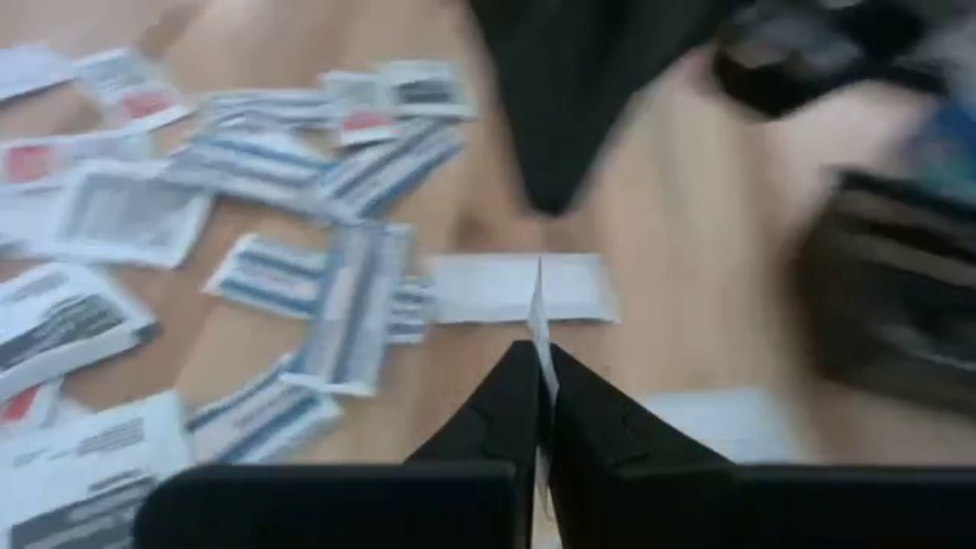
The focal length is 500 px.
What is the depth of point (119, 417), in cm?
16.4
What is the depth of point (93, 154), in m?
0.222
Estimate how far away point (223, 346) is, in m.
0.187
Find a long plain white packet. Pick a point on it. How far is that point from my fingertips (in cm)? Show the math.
Where the fingertips would meet: at (540, 360), depth ≈ 10.9 cm
Long plain white packet: at (482, 281), depth ≈ 22.7 cm
Ahead = object depth - fingertip depth = 22.7 - 10.9 = 11.8 cm
Right of the fingertips ≈ -1.5 cm
Down from the fingertips ≈ -1.6 cm
Total distance = √(ahead² + right² + down²) = √(11.8² + (-1.5)² + (-1.6)²) = 12.0 cm
